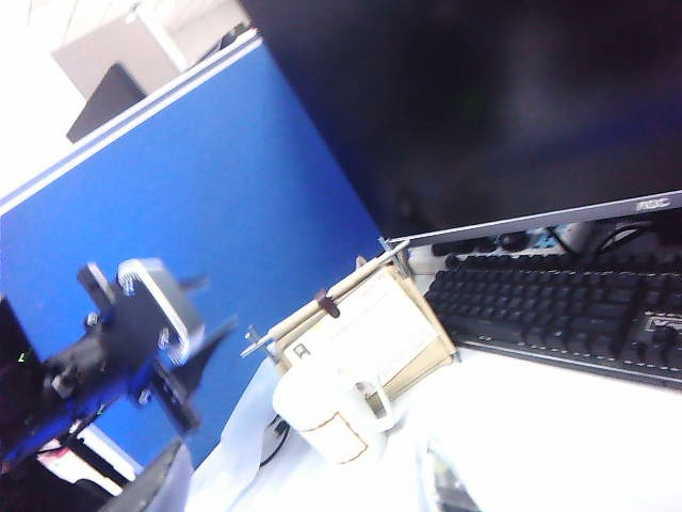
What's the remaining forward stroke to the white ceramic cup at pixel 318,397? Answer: 28.6 centimetres
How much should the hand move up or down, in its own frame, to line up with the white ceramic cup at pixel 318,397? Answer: down by 30.5 centimetres
